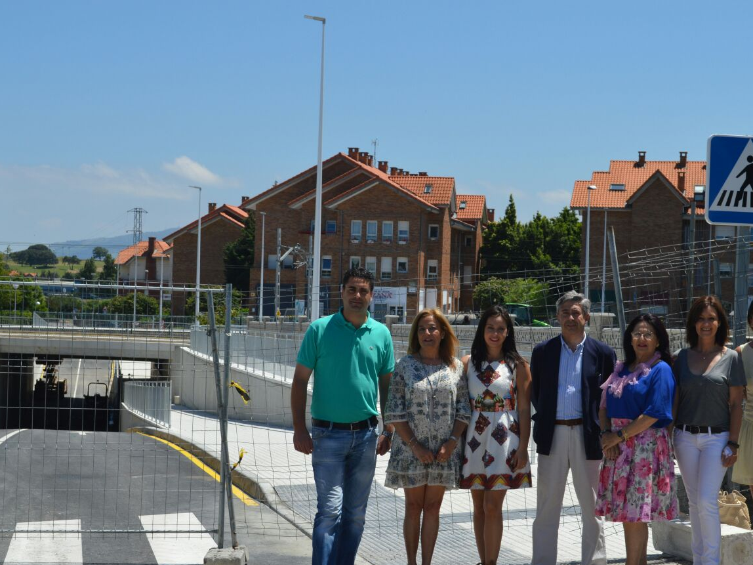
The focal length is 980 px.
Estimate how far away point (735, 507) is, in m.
7.12
